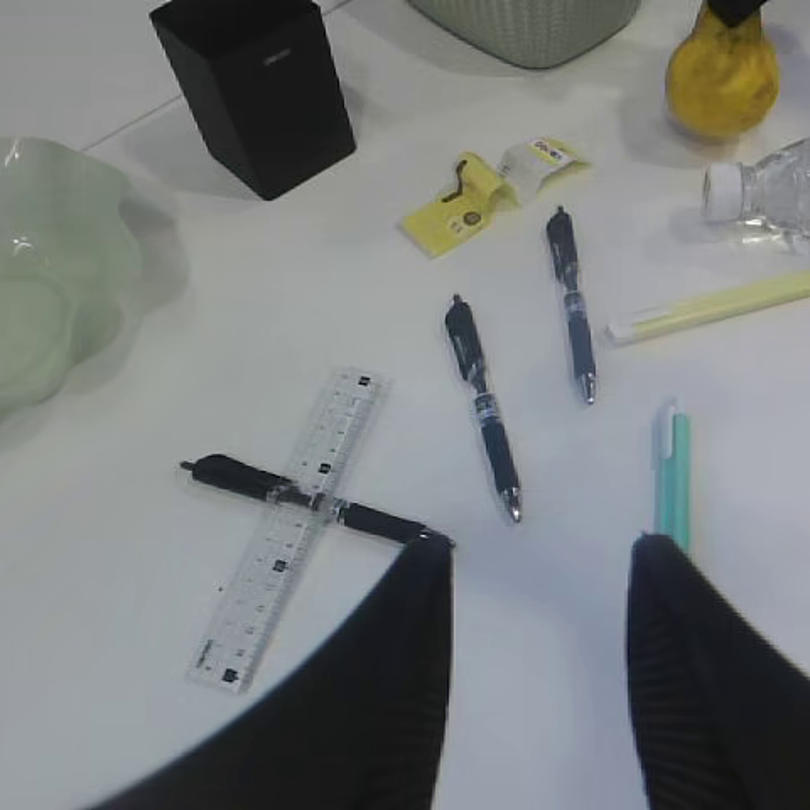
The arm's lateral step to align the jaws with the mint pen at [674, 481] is 67 millimeters right.
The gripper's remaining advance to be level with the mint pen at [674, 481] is 249 millimeters.
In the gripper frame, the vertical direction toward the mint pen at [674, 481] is down.
